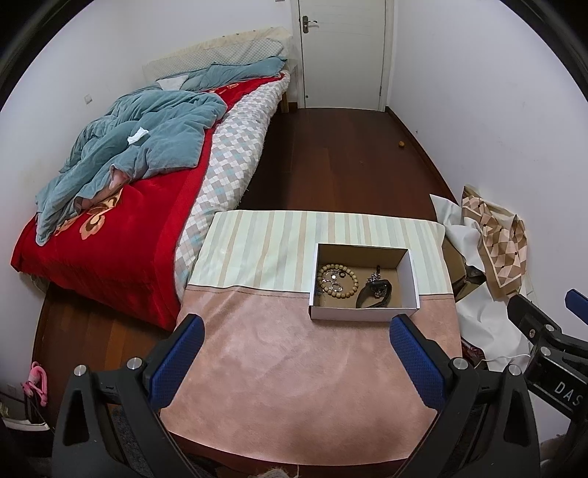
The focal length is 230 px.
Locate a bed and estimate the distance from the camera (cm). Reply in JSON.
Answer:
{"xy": [110, 220], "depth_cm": 48.3}

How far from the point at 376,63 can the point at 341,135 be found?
929mm

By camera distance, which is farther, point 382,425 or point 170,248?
point 170,248

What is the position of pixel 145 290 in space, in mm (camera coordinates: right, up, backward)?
(-361, -98, -450)

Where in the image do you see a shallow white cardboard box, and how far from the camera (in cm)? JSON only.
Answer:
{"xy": [364, 314], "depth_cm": 33.0}

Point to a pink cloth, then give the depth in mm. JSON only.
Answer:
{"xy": [311, 375], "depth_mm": 319}

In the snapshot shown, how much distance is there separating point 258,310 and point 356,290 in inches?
7.07

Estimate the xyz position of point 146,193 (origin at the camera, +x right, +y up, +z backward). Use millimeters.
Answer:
(-429, 161, -530)

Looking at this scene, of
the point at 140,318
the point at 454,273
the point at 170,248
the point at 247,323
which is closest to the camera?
the point at 247,323

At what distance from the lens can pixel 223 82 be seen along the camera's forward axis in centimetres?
129.4

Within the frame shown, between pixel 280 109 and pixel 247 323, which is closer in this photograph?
pixel 247 323

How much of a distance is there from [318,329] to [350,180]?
1.06 metres

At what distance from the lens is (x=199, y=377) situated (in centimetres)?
31.5

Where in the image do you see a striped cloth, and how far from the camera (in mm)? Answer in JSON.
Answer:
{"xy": [279, 243], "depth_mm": 470}

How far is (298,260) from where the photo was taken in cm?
44.3

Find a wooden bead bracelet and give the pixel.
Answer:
(337, 282)

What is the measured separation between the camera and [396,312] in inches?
12.50

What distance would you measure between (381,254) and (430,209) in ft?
3.13

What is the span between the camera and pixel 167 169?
0.57 metres

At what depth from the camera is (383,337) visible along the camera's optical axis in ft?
1.13

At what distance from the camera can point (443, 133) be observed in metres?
1.02

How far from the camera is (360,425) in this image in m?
0.26
